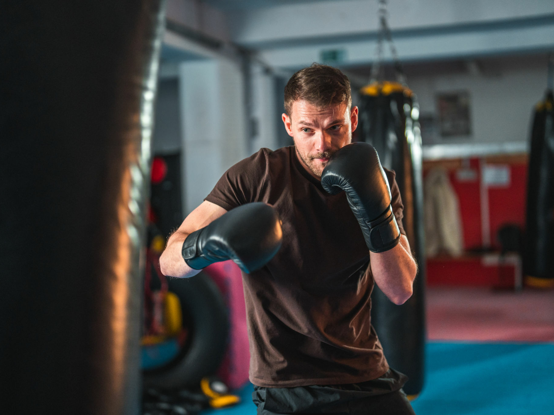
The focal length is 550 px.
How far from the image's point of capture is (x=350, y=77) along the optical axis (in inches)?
318

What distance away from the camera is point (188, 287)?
3.90 m

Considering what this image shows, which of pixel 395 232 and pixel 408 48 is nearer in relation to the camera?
pixel 395 232

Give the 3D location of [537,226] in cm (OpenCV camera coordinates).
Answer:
(233, 17, 489)

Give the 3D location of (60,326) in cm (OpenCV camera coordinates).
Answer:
(-37, 21, 94)

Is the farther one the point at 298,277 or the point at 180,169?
the point at 180,169

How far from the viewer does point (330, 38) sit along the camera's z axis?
5870mm

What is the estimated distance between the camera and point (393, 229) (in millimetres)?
1362

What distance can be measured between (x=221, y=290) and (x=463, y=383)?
1879mm

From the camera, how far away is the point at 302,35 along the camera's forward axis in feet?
18.8

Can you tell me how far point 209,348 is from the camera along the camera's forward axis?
378 centimetres

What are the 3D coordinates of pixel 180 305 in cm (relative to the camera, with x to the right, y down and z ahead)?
(-70, 71, 398)

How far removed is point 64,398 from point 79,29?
655mm

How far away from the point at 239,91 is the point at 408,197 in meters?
3.58

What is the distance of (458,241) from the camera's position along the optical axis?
8.02m

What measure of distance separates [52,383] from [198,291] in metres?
2.97

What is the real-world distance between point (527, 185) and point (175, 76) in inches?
189

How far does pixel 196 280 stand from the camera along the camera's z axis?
3.90 meters

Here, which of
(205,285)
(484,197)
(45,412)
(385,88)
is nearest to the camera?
(45,412)

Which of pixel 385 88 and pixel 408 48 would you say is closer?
pixel 385 88

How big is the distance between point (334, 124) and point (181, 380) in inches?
112

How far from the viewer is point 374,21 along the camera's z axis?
547cm

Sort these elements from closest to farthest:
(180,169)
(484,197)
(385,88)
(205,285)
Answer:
(385,88) → (205,285) → (180,169) → (484,197)
